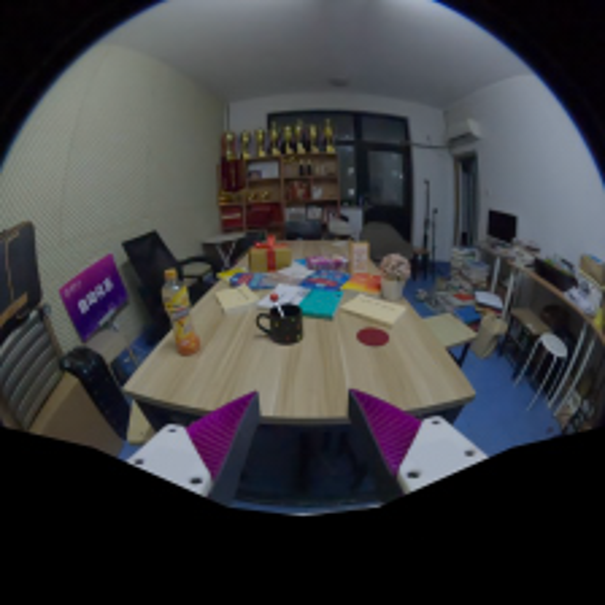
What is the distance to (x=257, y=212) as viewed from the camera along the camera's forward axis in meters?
3.317

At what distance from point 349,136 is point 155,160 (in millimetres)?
2874

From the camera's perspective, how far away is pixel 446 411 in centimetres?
43.8

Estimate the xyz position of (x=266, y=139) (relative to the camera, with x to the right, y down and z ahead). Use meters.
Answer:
(-0.557, -2.460, 2.933)

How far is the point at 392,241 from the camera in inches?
112.05

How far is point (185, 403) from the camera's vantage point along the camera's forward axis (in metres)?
0.420

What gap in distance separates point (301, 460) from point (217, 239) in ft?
9.041

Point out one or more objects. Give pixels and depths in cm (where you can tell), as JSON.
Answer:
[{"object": "dark kettle-like vessel", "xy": [279, 322], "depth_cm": 61.1}, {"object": "orange drink", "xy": [185, 320], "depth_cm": 53.6}, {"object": "purple sign", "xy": [95, 293]}, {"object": "long wooden table", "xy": [298, 365], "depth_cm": 54.7}]

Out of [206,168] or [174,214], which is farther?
[206,168]

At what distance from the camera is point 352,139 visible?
304.0cm

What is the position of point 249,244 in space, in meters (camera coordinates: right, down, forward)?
(-0.676, -0.729, 2.913)

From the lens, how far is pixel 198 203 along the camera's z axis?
103.93 inches

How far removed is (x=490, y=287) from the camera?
83.55 inches

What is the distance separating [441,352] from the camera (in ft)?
1.830

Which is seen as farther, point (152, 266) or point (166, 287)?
point (152, 266)

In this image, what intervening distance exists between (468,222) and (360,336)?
158.84 inches

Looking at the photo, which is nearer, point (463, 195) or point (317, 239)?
point (317, 239)

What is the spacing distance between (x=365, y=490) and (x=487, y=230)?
3154mm
